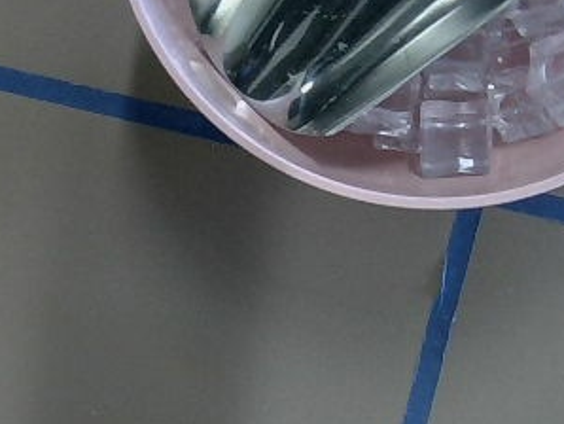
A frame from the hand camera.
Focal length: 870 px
| pink bowl in frame | Yes. |
